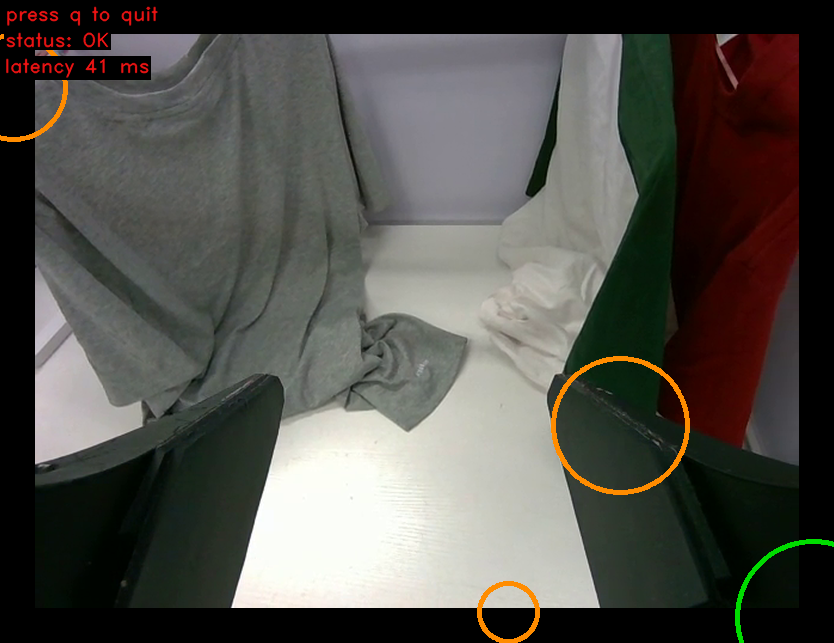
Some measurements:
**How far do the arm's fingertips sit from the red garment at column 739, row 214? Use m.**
0.337 metres

